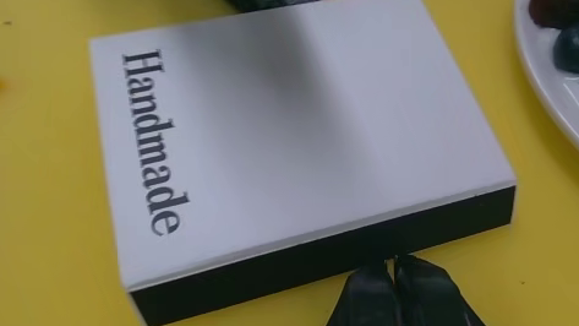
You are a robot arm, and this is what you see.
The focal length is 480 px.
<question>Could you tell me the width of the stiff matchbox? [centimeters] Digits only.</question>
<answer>8.3</answer>
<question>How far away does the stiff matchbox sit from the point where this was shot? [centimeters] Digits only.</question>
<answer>10.2</answer>
